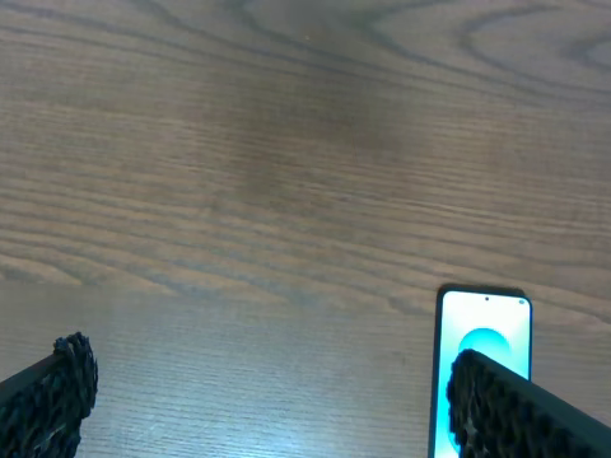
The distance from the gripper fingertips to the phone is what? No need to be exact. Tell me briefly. Straight-line range from the fingertips to the phone: 29 centimeters.
